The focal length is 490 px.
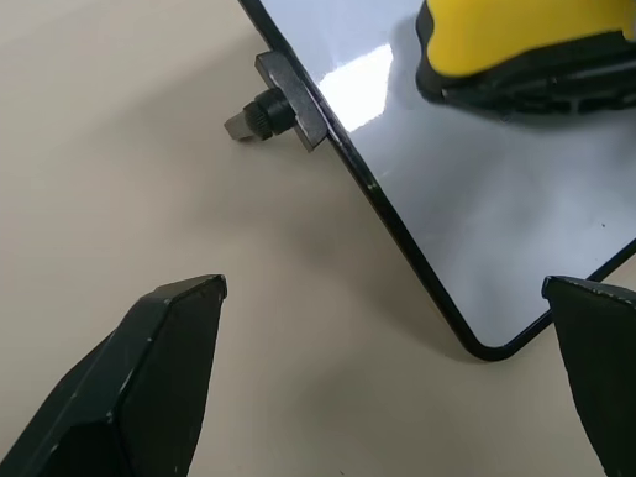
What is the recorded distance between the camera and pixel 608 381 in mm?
77

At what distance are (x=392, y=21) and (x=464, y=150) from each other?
46 millimetres

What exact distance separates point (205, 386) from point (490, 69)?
0.113 metres

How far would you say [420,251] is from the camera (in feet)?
0.476

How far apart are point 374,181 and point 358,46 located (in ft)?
0.137

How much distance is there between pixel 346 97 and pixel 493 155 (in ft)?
0.162

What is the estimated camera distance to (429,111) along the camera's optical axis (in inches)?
5.94

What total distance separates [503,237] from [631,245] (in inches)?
1.88

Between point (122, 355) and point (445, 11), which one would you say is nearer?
point (122, 355)

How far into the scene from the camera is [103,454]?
0.060 m

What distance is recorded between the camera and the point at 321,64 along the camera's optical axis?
0.146 m

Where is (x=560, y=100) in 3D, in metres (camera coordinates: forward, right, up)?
(0.133, 0.068, 0.039)

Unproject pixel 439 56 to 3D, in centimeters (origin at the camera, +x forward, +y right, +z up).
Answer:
(13.6, 3.4, 5.1)

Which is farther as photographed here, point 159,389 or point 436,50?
point 436,50

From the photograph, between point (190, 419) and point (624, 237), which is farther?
point (624, 237)

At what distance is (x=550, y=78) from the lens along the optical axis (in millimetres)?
129

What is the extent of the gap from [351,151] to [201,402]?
8.7cm

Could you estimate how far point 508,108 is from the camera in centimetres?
14.1

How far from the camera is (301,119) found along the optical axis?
142mm

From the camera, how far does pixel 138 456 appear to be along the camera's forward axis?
63 mm

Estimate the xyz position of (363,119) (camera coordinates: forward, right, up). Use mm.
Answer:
(148, 14, 36)
